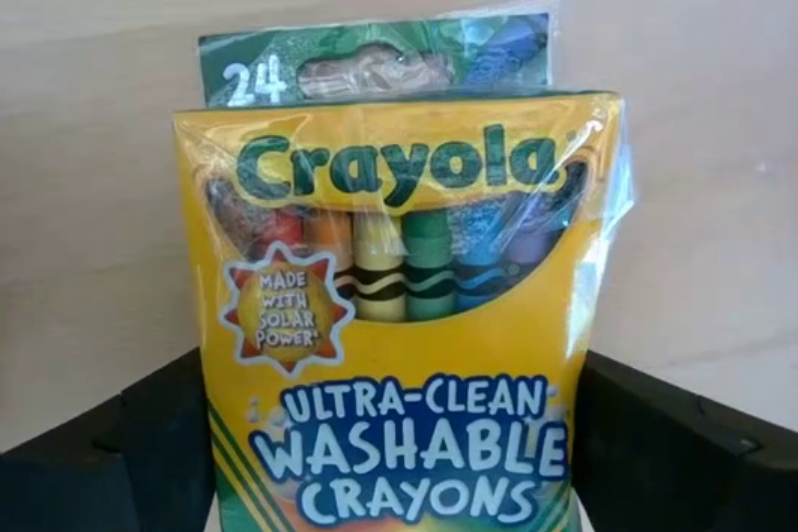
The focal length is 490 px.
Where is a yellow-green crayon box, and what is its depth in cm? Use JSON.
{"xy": [389, 420], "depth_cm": 8.1}
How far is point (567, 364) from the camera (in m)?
0.080
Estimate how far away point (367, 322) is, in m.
0.078
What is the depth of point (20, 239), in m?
0.100
